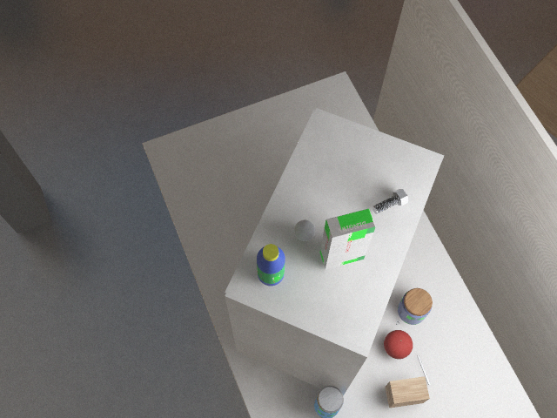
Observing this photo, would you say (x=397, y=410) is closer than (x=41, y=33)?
Yes

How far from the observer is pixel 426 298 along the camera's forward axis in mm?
1781

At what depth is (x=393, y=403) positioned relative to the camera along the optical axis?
1.692 metres

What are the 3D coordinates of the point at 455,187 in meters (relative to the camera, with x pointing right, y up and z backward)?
(0.565, 0.068, -2.140)

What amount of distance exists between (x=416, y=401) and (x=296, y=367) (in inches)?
12.62

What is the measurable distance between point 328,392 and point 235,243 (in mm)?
519

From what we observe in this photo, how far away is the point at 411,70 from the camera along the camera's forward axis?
2.136 m

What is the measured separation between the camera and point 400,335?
1.769 metres

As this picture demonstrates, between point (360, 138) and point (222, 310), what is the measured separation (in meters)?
0.663

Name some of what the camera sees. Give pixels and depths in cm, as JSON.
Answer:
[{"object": "bolt", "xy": [390, 202], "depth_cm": 141.1}, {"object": "box", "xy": [346, 239], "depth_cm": 124.0}]

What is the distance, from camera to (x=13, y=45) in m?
3.382

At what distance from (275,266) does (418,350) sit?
727mm

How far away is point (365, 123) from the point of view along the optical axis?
83.28 inches

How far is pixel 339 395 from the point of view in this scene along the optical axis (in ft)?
5.421

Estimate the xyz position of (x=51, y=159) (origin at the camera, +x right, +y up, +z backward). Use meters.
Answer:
(-1.054, 0.229, -3.118)

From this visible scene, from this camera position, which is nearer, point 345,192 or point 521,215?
point 345,192

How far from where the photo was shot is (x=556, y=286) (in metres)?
1.776

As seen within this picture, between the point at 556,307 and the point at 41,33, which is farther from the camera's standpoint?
the point at 41,33
